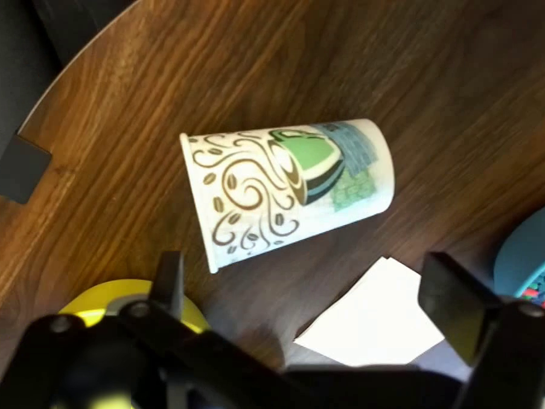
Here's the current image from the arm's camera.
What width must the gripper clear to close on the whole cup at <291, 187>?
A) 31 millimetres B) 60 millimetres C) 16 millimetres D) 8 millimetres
B
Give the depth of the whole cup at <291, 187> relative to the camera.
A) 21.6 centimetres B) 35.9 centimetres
A
